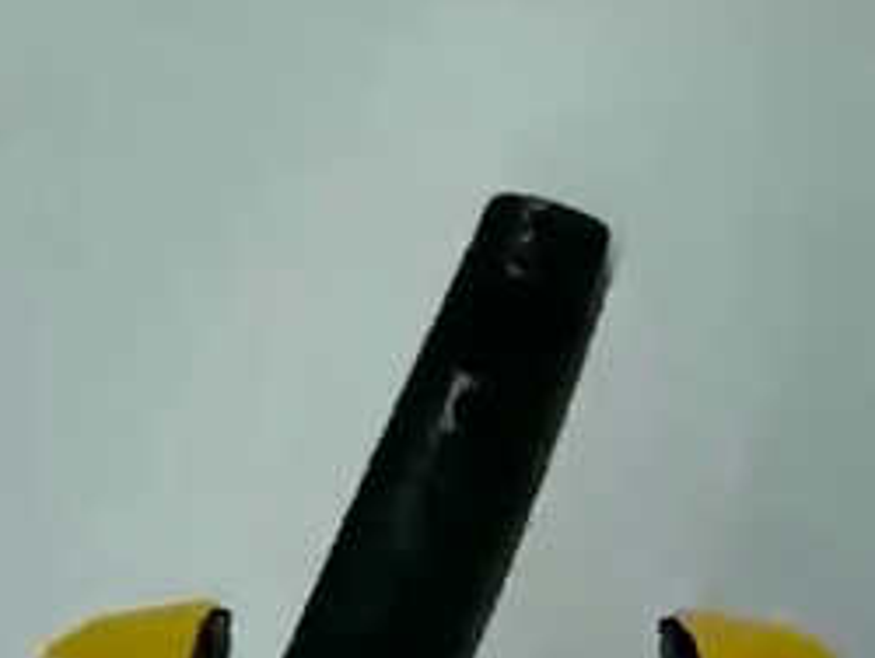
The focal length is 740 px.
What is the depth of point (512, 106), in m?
0.256
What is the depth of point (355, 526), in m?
0.173
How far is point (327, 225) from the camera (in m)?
0.231
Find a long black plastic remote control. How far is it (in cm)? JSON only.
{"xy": [404, 596], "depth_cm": 16.3}
